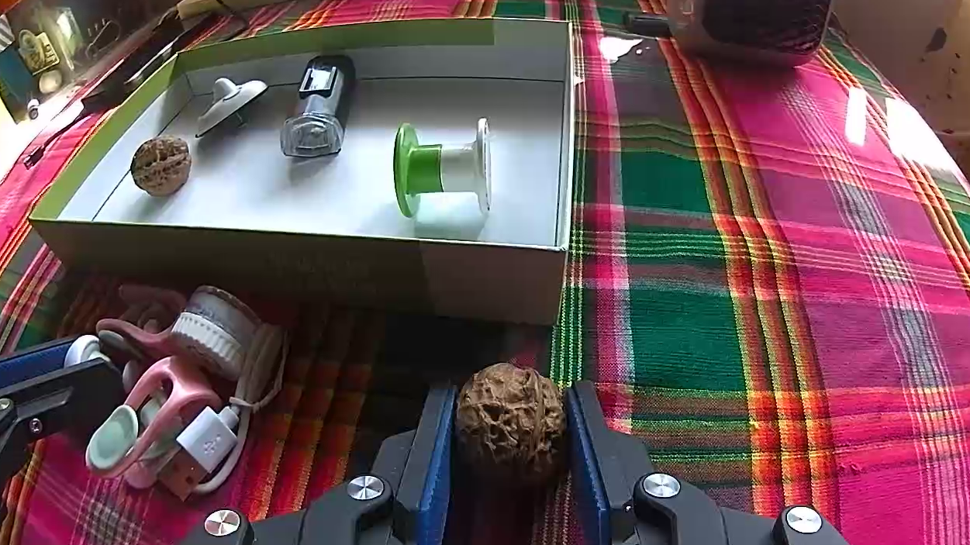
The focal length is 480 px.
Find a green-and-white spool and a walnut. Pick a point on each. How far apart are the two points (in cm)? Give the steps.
Green-and-white spool: pixel (421, 167), depth ≈ 15.4 cm
Walnut: pixel (511, 415), depth ≈ 10.3 cm
Offset in the image plane ≈ 7.3 cm
Depth offset = 15.4 - 10.3 = 5.1 cm
Total distance = sqrt(offset in the image plane^2 + depth offset^2) = sqrt(7.3^2 + 5.1^2) = 8.9 cm
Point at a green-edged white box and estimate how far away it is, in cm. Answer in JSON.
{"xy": [239, 230], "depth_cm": 12.3}
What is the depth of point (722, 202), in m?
0.179
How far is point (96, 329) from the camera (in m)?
0.124
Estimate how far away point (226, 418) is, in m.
0.114
